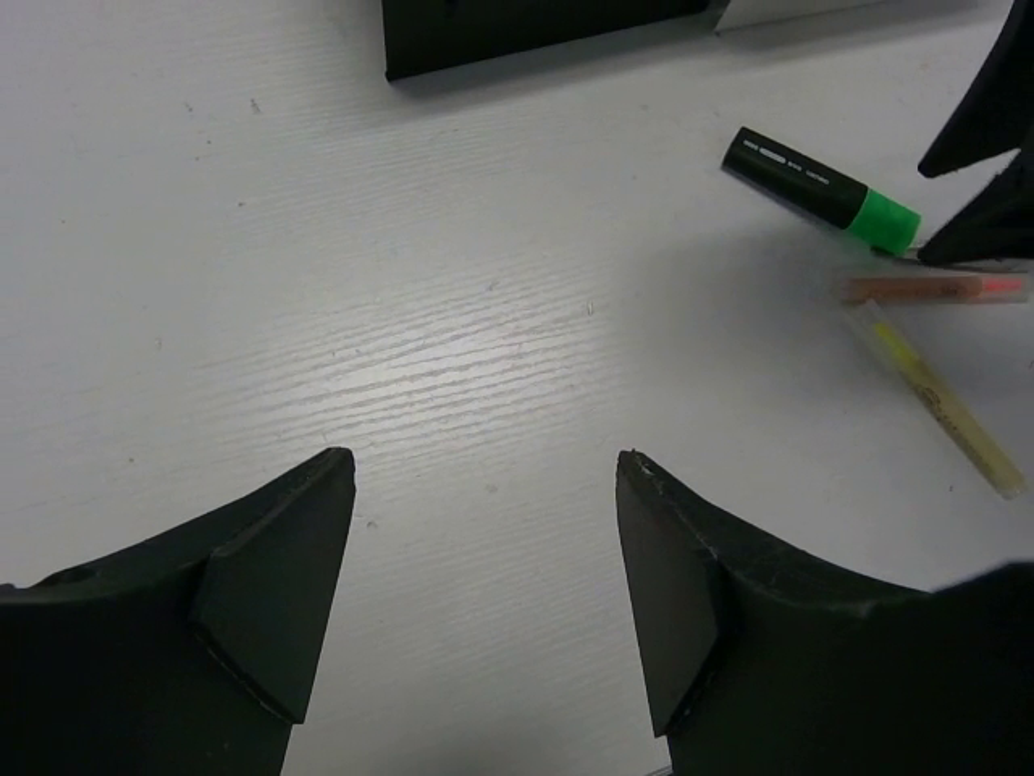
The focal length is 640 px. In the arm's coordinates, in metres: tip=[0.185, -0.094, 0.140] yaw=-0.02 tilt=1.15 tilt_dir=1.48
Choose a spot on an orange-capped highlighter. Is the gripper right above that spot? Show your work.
Orange-capped highlighter: pixel (892, 290)
Where the gripper would land: (446, 511)
Error right in the image ≈ 0.224 m
Error up in the image ≈ 0.113 m
Image right, in the arm's axes = (cos(yaw), sin(yaw)) = (cos(-0.02), sin(-0.02)) = (1.000, -0.020)
Image up, in the arm's axes = (-sin(yaw), cos(yaw)) = (0.020, 1.000)
Move = error right · image right + error up · image up = 0.224 · (1.000, -0.020) + 0.113 · (0.020, 1.000) = (0.226, 0.109) m
Goal = tip + move = (0.185, -0.094) + (0.226, 0.109) = (0.411, 0.015) m
Distance to move = √(0.226² + 0.109²) = 0.251 m
Lined up (within 0.02 m)? 0.251 ≥ 0.02, so no
